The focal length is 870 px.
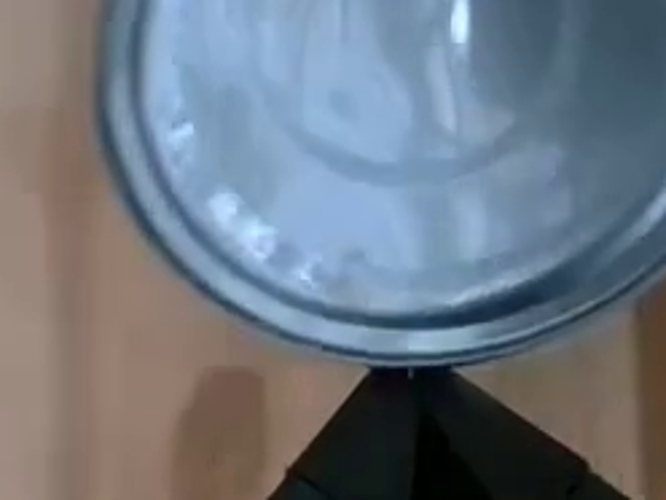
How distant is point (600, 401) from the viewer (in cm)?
13.0

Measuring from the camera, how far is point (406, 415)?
0.09m

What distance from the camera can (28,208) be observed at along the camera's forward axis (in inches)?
6.33

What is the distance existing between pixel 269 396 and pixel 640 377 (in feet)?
0.19

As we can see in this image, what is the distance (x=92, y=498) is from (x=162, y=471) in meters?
0.01

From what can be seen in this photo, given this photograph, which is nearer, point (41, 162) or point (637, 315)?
point (637, 315)

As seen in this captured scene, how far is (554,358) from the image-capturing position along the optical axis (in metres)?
0.13

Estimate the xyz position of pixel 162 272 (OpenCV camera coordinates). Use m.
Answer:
(-0.030, 0.004, 0.152)

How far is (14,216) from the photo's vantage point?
0.529 feet

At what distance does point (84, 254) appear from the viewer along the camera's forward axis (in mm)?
156

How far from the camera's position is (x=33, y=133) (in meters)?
0.16

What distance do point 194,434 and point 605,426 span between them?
0.07 metres

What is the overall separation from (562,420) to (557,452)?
0.06m

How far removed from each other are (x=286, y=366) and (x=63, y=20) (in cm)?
7.9

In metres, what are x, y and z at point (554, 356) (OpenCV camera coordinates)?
(0.034, 0.016, 0.132)

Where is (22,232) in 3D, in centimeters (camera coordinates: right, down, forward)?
(-5.7, -0.3, 16.0)

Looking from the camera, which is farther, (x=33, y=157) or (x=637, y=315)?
(x=33, y=157)

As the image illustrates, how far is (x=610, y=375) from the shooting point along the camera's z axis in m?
0.13

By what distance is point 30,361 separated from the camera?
0.16 metres

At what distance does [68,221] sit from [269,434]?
54 millimetres
